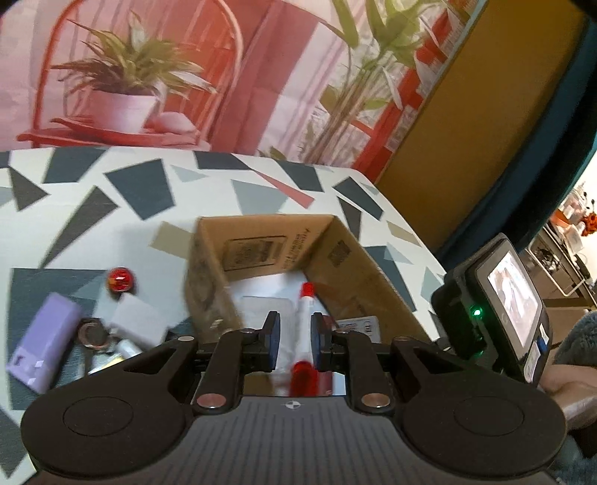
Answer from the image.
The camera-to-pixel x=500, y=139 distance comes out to 0.544 metres.
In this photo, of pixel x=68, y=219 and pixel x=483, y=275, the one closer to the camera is pixel x=483, y=275.
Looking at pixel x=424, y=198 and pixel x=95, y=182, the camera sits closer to pixel x=95, y=182.
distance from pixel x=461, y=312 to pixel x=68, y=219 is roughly 0.367 metres
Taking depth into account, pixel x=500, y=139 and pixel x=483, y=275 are 0.701 metres apart.
